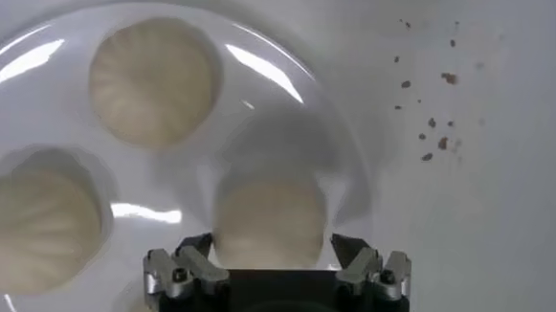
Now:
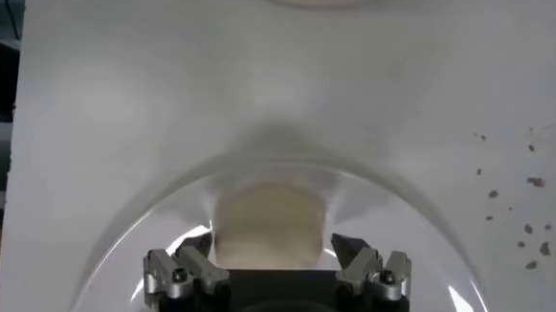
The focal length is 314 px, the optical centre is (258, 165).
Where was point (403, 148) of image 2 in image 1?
[321, 22]
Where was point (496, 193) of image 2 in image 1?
[409, 84]
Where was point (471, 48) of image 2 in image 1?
out of view
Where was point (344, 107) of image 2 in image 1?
out of view
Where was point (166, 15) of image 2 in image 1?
out of view
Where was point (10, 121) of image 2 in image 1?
out of view
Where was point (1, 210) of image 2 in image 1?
out of view
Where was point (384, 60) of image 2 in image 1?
out of view
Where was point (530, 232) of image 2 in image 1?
[434, 127]
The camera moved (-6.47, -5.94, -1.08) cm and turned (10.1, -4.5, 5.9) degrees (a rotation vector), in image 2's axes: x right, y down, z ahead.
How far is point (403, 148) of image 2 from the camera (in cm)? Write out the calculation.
In image 1: (321, 22)
Lens distortion: small
Corrected for the turn = (321, 22) rotated by (-10.1, 4.5, -5.9) degrees = (331, 76)
Parallax in x = 331 - 403 = -72 px
Pixels from centre = 331 - 258 = 73 px
Depth = (focal length × move right - pixels from centre × move ahead) / parallax = (314 × (-6.47) - 73 × (-1.08)) / (-72) = (-2031.58 - (-78.84)) / (-72) = -1952.74 / (-72) = 27.1 cm
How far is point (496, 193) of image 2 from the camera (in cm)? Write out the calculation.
In image 1: (409, 84)
Lens distortion: small
Corrected for the turn = (409, 84) rotated by (-10.1, 4.5, -5.9) degrees = (428, 123)
Parallax in y = 123 - 193 = -70 px
Pixels from centre = 123 - 165 = -42 px
Depth = (focal length × move down - pixels from centre × move ahead) / parallax = (314 × (-5.94) - (-42) × (-1.08)) / (-70) = (-1865.16 - 45.36) / (-70) = -1910.52 / (-70) = 27.3 cm
